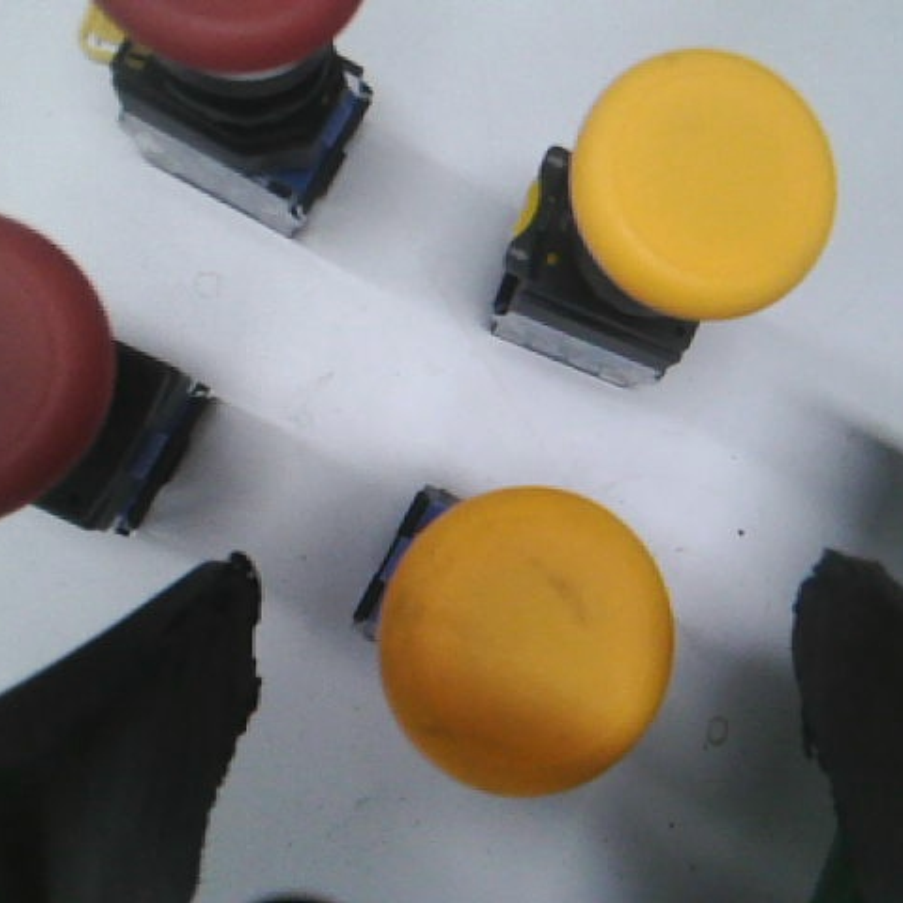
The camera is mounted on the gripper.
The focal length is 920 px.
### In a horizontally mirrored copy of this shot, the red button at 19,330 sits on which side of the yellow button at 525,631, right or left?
right

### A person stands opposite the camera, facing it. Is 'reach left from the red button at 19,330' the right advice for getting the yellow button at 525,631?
yes

